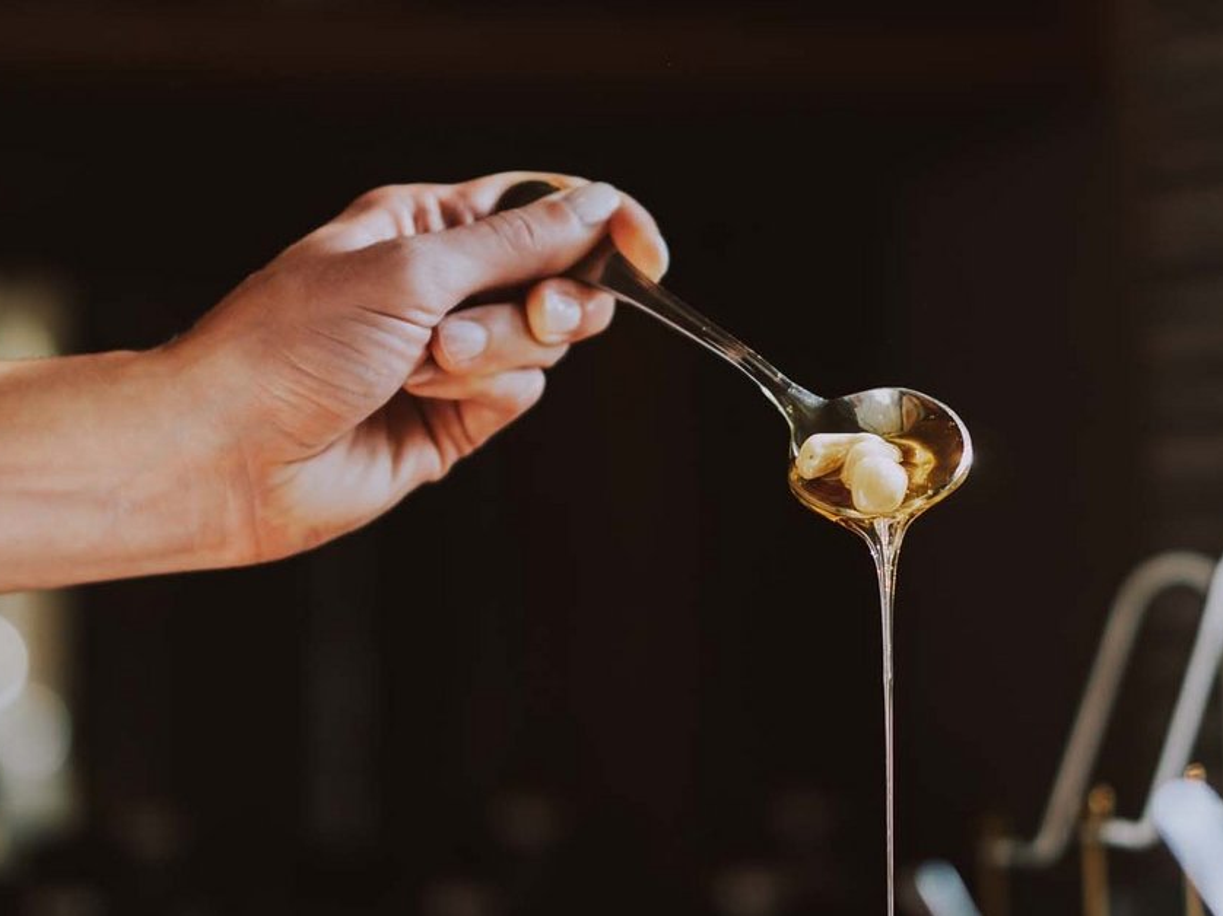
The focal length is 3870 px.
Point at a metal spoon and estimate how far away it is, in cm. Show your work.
Location: (791, 397)
Edges: (501, 202), (955, 487)
Size in pixels = sqrt((955 - 501)^2 + (487 - 202)^2) = 536 px
Actual size ≈ 16.0 cm
Depth = focal length * actual size / size in pixels = 3870 * 16.0 / 536 = 115.5 cm
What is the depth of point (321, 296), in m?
1.192
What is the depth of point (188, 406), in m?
1.213
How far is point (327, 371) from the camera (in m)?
1.198
